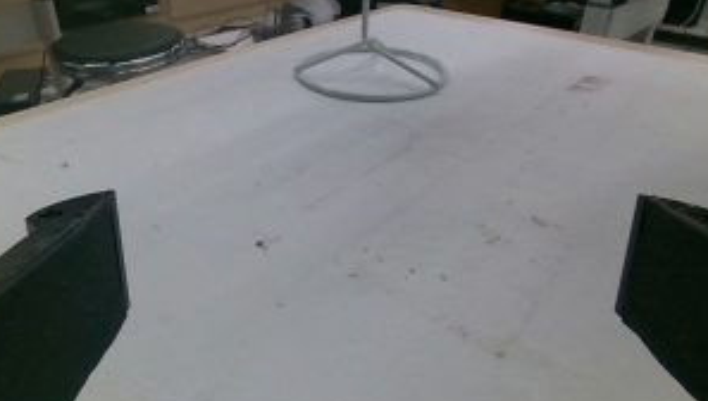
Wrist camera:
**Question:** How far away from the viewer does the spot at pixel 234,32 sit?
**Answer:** 284.0cm.

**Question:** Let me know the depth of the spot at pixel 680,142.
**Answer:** 37.2cm.

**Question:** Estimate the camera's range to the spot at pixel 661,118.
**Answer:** 40.6cm.

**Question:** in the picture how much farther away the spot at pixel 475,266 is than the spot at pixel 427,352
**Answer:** 4.6cm.

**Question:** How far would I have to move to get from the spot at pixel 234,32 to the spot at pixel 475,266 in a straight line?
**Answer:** 286.1cm.

